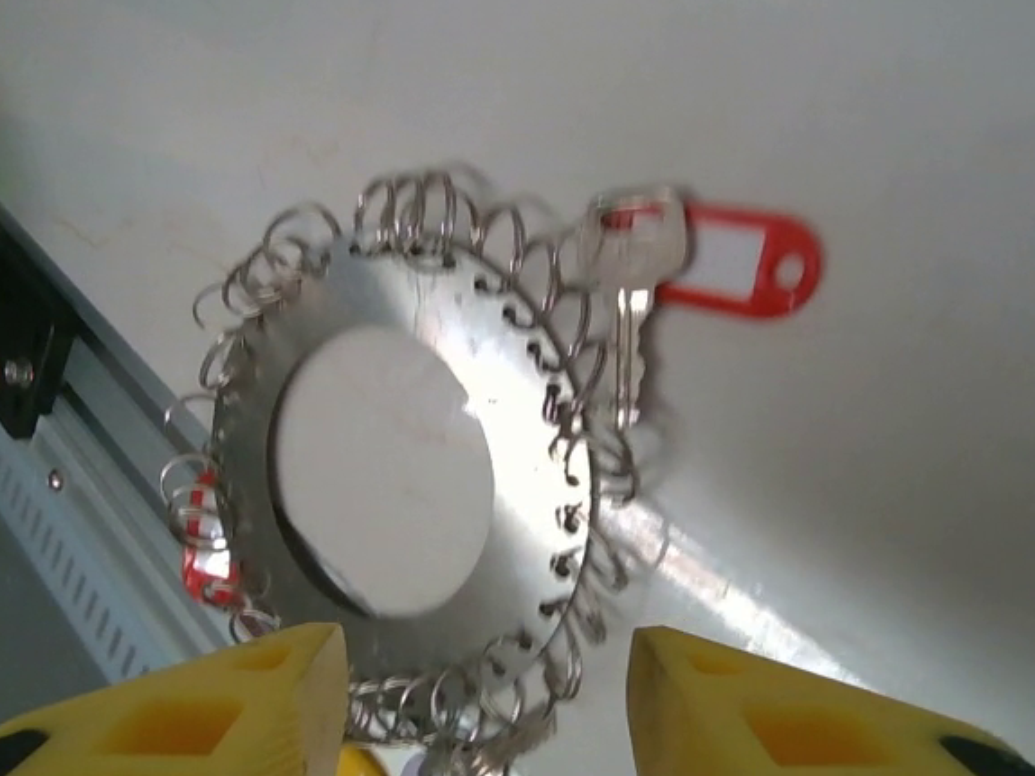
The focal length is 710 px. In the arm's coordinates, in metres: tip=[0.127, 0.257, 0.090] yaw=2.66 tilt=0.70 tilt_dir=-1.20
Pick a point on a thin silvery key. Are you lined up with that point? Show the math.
Thin silvery key: at (635, 242)
Spot straight below the gripper: (675, 544)
Error right in the image ≈ -0.009 m
Error up in the image ≈ 0.070 m
Image right, in the arm's axes = (cos(yaw), sin(yaw)) = (cos(2.66), sin(2.66)) = (-0.886, 0.463)
Image up, in the arm's axes = (-sin(yaw), cos(yaw)) = (-0.463, -0.886)
Move = error right × image right + error up × image up = -0.009 × (-0.886, 0.463) + 0.070 × (-0.463, -0.886) = (-0.024, -0.066) m
Goal = tip + move = (0.127, 0.257) + (-0.024, -0.066) = (0.103, 0.191) m
Distance to move = √((-0.024)² + (-0.066)²) = 0.070 m
Lined up (within 0.02 m)? 0.070 ≥ 0.02, so no
